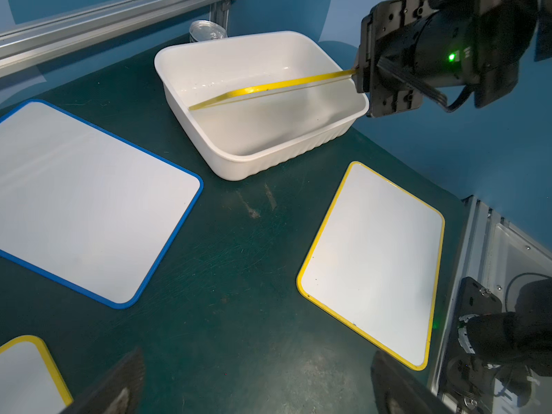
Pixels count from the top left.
The segment joining pixel (379, 327) and the box at (240, 168) has a length of 0.290 m.
In camera coordinates, the box at (240, 168) has a depth of 0.334 m.
Measured from the camera, pixel (379, 327) is 0.334 m away.
Pixel (333, 320) appears at a camera distance of 0.319 m.
In the real scene, pixel (402, 340) and pixel (305, 317) are separated by 0.147 m, point to point.
The photo places pixel (214, 77) at a depth of 0.444 m.
In terms of distance to the camera, between pixel (402, 340) and pixel (301, 43) the larger belongs to pixel (301, 43).
